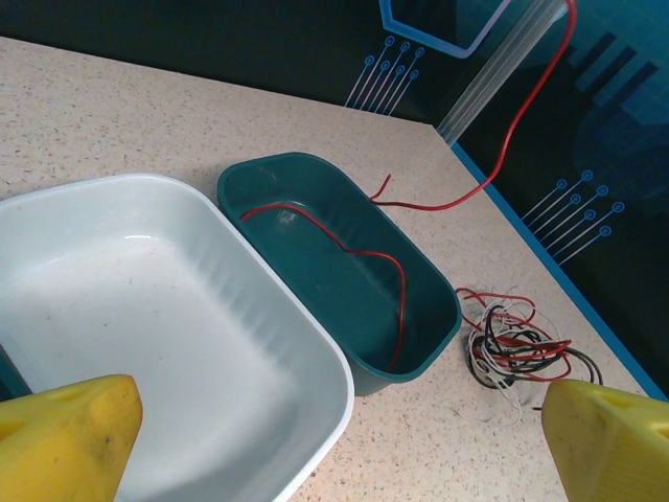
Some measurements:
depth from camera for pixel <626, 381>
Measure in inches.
About 22.7 inches
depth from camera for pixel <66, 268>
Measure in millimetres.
About 302 millimetres
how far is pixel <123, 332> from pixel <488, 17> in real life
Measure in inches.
About 29.6 inches
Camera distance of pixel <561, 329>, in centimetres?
About 58.3 centimetres
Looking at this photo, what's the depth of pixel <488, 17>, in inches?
About 27.7 inches
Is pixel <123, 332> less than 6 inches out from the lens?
No
